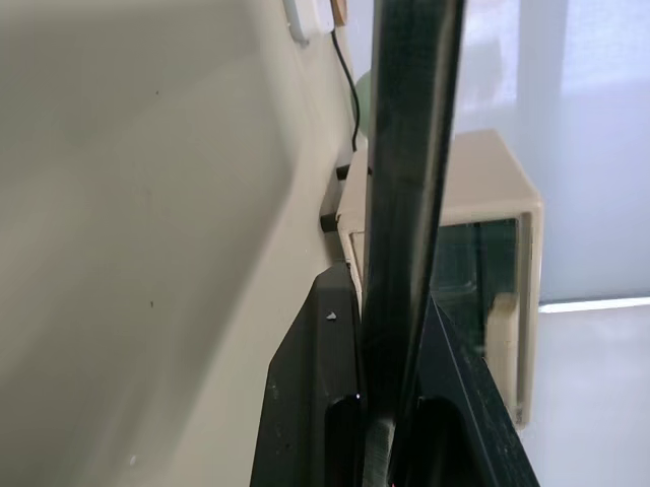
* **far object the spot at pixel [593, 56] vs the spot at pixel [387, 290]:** the spot at pixel [593, 56]
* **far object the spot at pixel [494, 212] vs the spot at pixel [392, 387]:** the spot at pixel [494, 212]
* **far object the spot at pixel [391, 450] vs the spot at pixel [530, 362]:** the spot at pixel [530, 362]
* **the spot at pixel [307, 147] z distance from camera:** 37.4 cm
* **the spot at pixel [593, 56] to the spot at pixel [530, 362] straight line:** 75.4 cm
